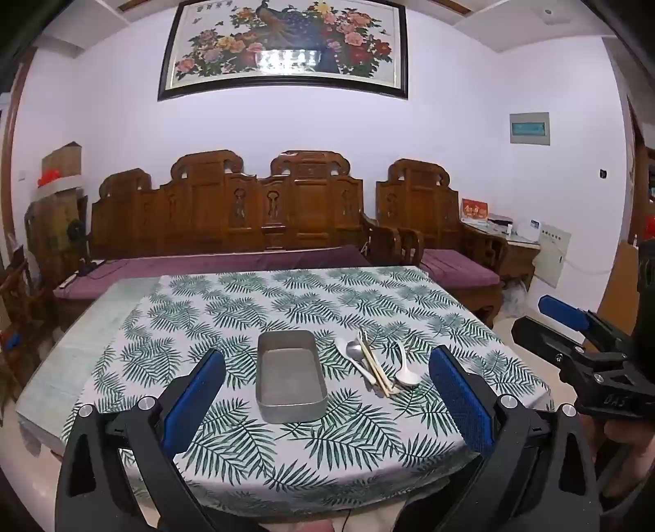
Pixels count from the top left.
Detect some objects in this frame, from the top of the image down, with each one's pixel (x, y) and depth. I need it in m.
wooden armchair: [416, 195]; 1.679 m
wooden sofa: [211, 216]; 1.482 m
wooden sofa: [418, 223]; 1.720 m
wooden side table: [516, 263]; 1.458 m
purple seat cushion: [184, 265]; 1.301 m
purple seat cushion: [449, 269]; 1.319 m
white spoon: [404, 376]; 0.468 m
wooden chopsticks: [381, 379]; 0.480 m
gray metal tray: [290, 386]; 0.460 m
leaf print tablecloth: [367, 448]; 0.336 m

